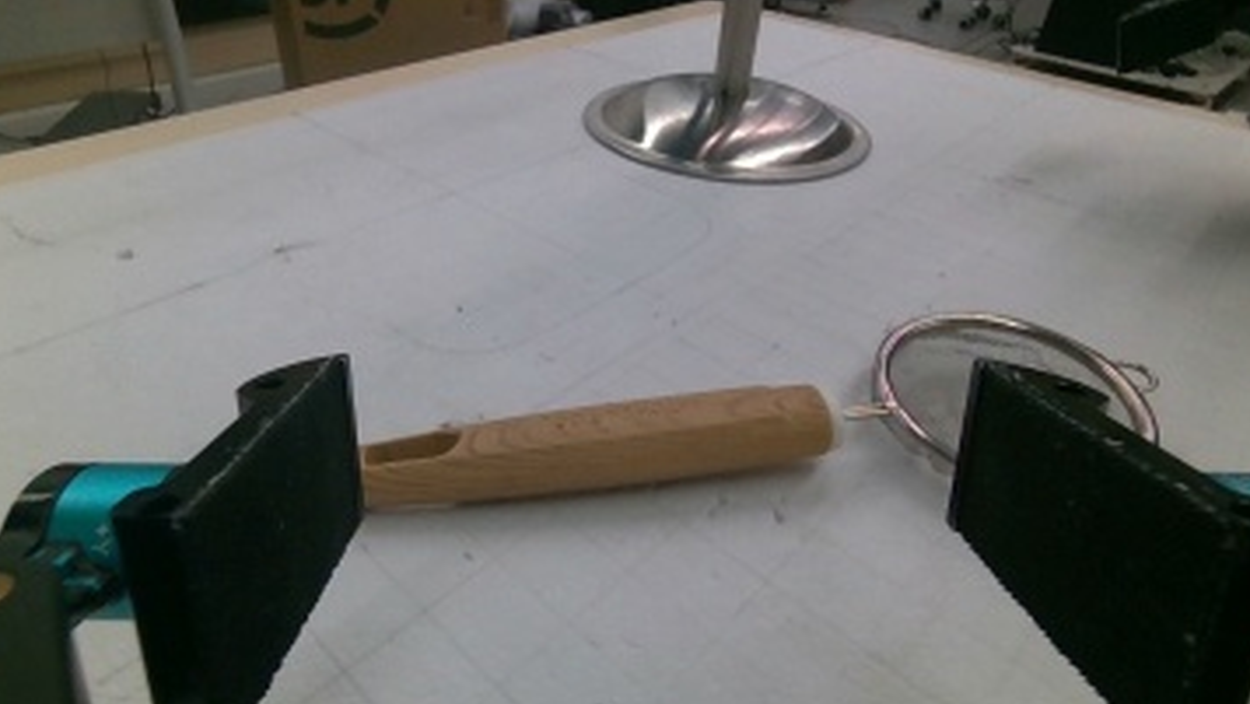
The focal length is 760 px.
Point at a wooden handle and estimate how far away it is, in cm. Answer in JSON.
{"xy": [723, 432], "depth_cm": 18.7}
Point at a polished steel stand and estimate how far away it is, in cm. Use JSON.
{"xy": [723, 124], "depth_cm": 38.6}
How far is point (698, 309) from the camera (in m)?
0.263
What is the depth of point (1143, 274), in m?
0.299
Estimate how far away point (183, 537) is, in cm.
6.2
